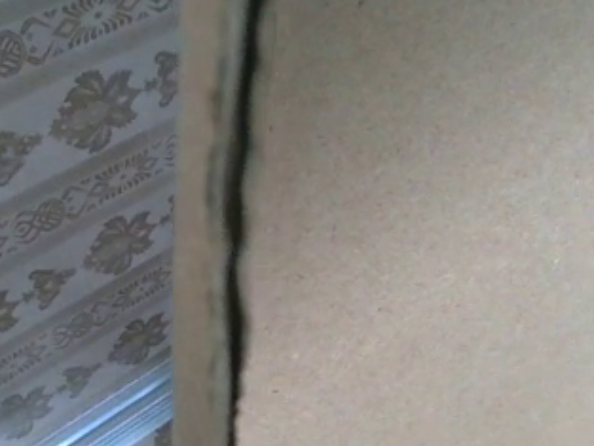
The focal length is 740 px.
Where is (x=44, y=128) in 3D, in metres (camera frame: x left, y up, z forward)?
(0.170, 0.065, 0.485)

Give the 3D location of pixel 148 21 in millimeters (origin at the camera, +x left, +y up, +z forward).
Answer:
(100, 136, 496)

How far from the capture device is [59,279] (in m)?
0.582

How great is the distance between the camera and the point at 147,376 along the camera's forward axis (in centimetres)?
75.6

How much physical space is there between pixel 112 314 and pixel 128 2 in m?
0.298

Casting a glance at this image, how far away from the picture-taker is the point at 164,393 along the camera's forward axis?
2.481ft

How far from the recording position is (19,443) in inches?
26.54

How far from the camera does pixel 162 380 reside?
2.487 ft

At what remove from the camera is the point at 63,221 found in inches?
21.59

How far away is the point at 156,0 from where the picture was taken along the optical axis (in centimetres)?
49.0

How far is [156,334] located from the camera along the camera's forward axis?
73.1 centimetres

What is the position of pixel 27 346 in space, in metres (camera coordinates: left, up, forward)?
(0.228, -0.105, 0.601)

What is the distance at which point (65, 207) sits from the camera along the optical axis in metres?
0.542
